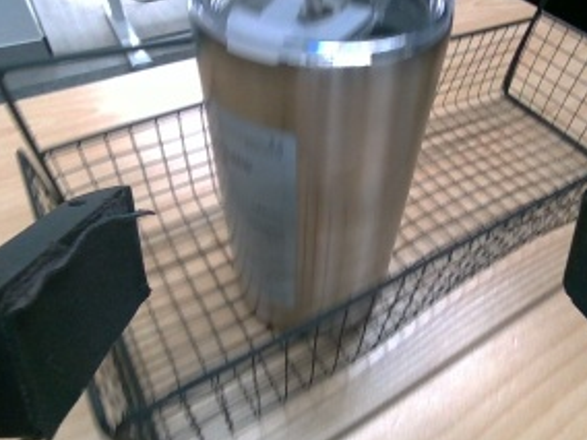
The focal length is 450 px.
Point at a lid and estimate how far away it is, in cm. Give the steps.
Location: (333, 13)
Edge pixels: (191, 14), (451, 14)
Size in pixels = 451 - 191 = 260 px
Actual size ~ 8.0 cm
Distance = focal length * actual size / size in pixels = 450 * 8.0 / 260 = 13.8 cm
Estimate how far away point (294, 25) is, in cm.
13.5
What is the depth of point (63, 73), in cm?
147.2
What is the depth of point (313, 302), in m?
0.21
